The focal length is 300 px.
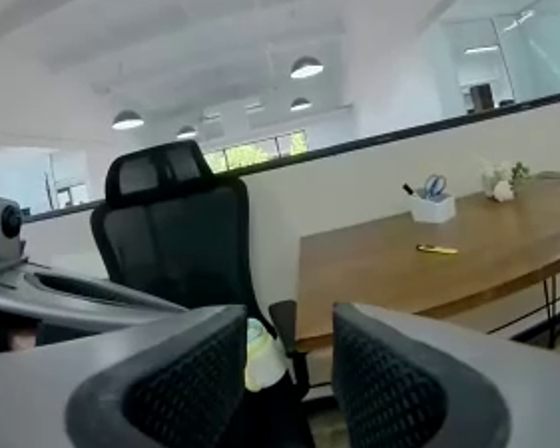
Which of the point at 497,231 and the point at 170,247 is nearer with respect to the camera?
the point at 497,231

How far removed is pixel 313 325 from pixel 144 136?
233.24 inches

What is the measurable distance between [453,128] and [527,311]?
0.779 m

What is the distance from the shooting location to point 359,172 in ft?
3.363

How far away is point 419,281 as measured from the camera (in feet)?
1.816

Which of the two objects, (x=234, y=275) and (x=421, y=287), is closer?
(x=421, y=287)

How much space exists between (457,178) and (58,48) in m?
5.304

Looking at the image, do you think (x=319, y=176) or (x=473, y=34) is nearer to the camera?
(x=319, y=176)

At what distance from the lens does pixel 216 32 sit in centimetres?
407.1

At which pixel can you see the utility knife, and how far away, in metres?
[435, 247], 0.672 metres

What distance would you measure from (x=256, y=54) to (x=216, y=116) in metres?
1.442

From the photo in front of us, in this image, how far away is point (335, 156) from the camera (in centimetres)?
102.2

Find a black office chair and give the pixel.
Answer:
(178,231)

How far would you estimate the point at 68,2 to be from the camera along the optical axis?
104.98 inches

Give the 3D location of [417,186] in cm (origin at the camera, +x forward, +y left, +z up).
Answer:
(102.0, -49.5, 12.3)

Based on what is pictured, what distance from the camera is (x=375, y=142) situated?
3.335ft

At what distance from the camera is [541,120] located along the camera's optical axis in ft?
3.140

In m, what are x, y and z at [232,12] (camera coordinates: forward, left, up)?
(3.711, 0.740, 3.080)

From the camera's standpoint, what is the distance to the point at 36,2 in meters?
2.451
